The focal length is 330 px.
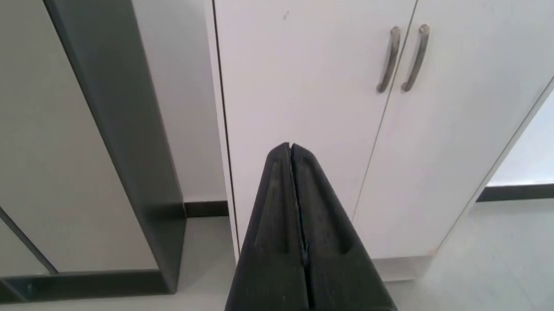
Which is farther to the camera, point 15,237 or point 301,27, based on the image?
point 15,237

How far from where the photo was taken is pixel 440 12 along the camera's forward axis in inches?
16.24

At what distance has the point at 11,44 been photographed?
38.5 centimetres

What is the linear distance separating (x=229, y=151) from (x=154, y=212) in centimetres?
30.0

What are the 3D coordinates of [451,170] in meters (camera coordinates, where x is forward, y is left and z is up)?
(0.617, -0.320, -0.029)

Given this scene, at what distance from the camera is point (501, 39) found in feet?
1.468

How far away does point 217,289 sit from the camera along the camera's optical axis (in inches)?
34.82

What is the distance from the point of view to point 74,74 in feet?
1.361

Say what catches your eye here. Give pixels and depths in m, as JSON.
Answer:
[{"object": "handles", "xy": [392, 56], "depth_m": 0.438}]

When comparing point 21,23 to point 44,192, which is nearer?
point 21,23

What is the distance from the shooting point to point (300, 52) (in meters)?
0.425

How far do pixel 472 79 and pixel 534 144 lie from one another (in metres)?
0.737

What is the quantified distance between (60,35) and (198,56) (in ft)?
1.120

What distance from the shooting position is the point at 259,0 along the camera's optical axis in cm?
37.6

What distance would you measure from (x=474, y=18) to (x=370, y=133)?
199mm

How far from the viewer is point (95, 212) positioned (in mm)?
600

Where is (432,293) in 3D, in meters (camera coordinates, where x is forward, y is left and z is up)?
(0.900, -0.425, -0.378)

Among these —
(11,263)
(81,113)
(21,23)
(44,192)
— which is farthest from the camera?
(11,263)
